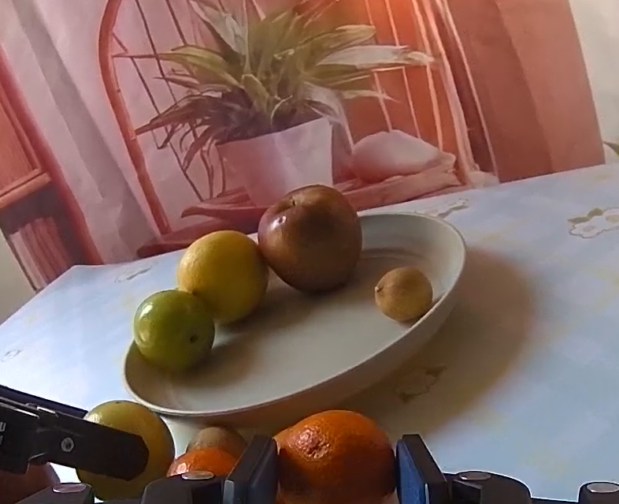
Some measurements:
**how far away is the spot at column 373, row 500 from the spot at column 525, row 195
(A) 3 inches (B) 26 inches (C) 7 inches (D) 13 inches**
D

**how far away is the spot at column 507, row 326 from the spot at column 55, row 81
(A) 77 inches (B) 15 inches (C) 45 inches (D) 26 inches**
D

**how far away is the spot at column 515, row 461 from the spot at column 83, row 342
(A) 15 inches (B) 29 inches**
A

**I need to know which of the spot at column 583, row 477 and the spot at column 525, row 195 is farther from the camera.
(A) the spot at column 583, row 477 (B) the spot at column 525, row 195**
B

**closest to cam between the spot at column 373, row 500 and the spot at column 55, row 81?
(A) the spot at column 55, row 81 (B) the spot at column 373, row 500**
B

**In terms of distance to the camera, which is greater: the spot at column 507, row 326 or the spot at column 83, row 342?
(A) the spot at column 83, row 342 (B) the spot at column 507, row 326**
A

